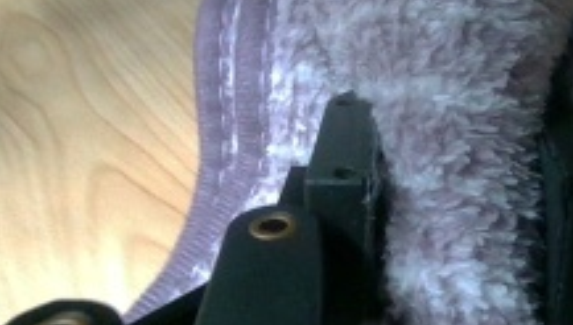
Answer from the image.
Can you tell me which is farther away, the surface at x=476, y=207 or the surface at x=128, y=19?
Between the surface at x=476, y=207 and the surface at x=128, y=19, the one lying at greater depth is the surface at x=128, y=19.
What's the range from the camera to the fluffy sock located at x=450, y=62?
The scene depth at the fluffy sock located at x=450, y=62 is 8.6 centimeters.
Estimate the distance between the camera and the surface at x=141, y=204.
The surface at x=141, y=204 appears at a camera distance of 15.9 centimeters.
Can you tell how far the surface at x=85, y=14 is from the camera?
From the lens, the surface at x=85, y=14 is about 21.8 centimeters away.
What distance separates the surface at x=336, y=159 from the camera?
The estimated depth of the surface at x=336, y=159 from the camera is 8.0 centimeters.
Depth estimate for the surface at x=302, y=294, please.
Measured from the camera, the surface at x=302, y=294 is 6.2 centimeters away.
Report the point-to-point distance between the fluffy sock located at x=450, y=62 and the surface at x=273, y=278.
The fluffy sock located at x=450, y=62 and the surface at x=273, y=278 are 4.4 centimeters apart.
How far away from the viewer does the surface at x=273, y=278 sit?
From where the picture was taken, the surface at x=273, y=278 is about 6.5 centimeters away.
